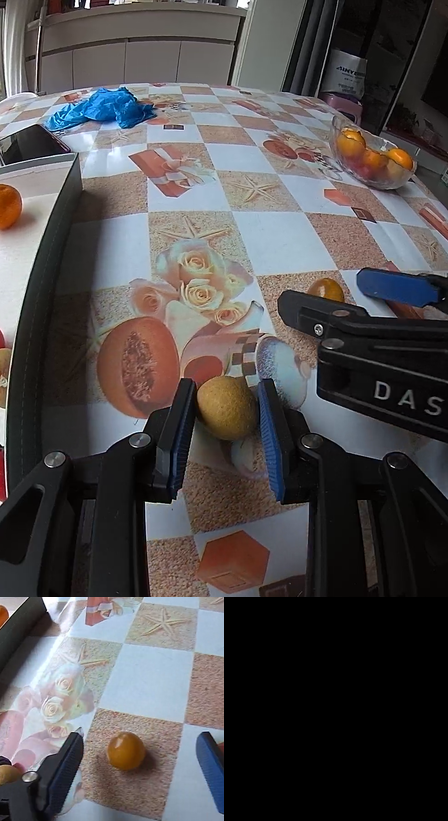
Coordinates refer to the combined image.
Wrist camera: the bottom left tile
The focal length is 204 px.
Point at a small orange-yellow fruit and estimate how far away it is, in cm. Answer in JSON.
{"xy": [126, 750], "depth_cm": 10.9}
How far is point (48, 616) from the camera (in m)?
0.22
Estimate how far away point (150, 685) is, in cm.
15.5
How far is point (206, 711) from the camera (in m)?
0.14
